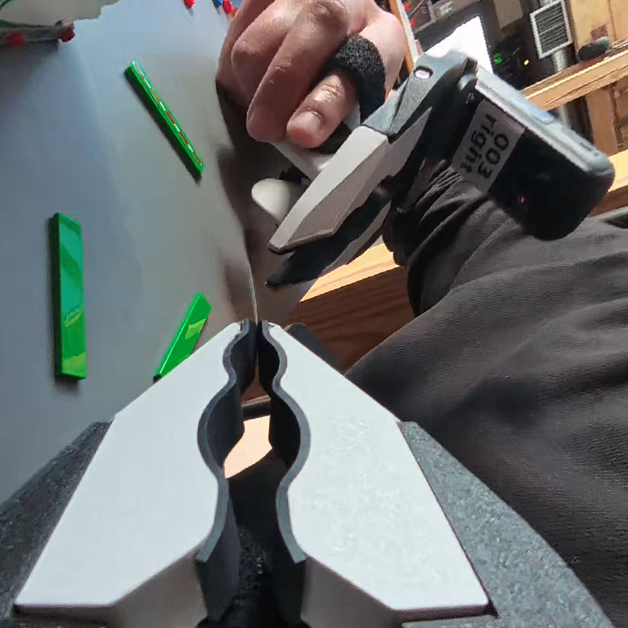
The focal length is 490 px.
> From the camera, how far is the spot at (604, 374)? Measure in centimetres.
29.2 centimetres from the camera.
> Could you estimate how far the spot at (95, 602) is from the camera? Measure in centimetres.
Maybe 5.6 centimetres.
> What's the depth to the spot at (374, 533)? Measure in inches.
It's about 2.8 inches away.
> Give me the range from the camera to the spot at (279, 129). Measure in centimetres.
Looks like 22.3 centimetres.
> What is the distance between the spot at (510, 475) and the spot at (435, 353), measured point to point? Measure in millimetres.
Just about 111 millimetres.
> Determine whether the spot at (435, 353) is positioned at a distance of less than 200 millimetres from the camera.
No.
